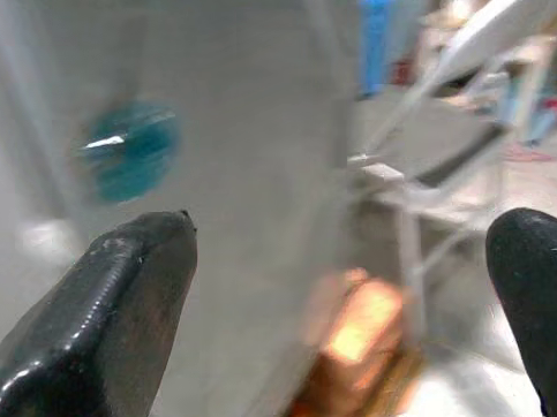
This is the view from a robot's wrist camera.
Depth estimate for the spot at pixel (427, 76), please. Tell me briefly. Roughly 722mm.
Depth estimate for the spot at pixel (361, 292), please. Tell me briefly. Roughly 882mm.
Depth estimate for the spot at pixel (459, 134), please. Tell me briefly. Roughly 965mm.
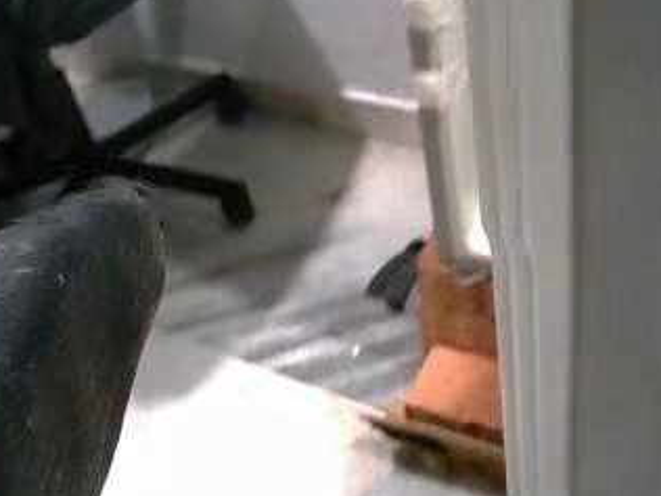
Depth estimate for the spot at pixel (310, 432), please. Tell me briefly. Roughly 1014mm.
Depth estimate for the spot at pixel (32, 74), please. Tell me briefly. Roughly 992mm.
Depth estimate for the spot at pixel (461, 436), please. Tell me briefly. Roughly 914mm.
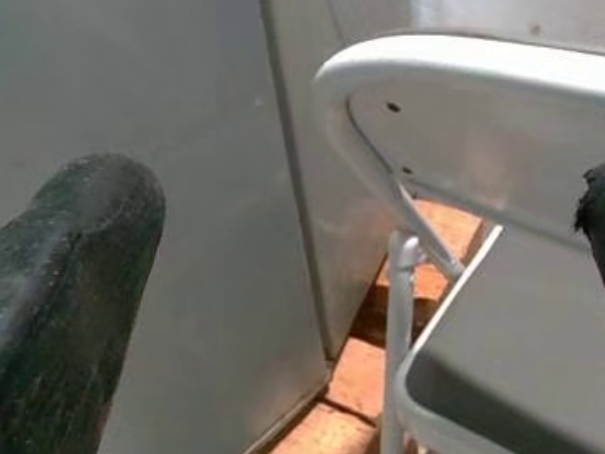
Depth estimate for the spot at pixel (561, 151), please. Tell me briefly. Roughly 292mm.
Depth estimate for the spot at pixel (327, 260), please. Tell me briefly. Roughly 749mm.
Depth estimate for the spot at pixel (351, 285), please. Tell me briefly. Roughly 825mm.
